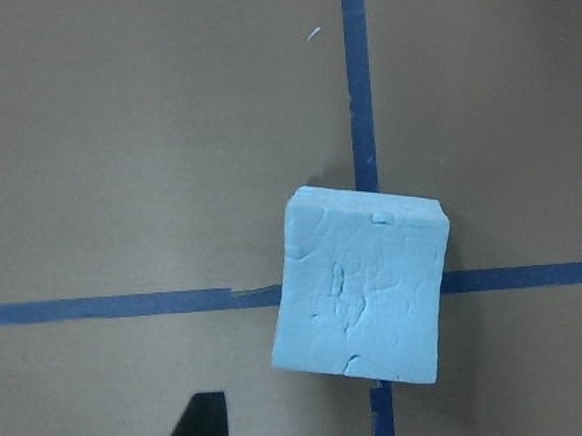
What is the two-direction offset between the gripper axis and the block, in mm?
The end effector points straight at the block after shifting 13 mm left and 23 mm up.
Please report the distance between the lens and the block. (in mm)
From the viewpoint of this photo, the block is 219 mm away.
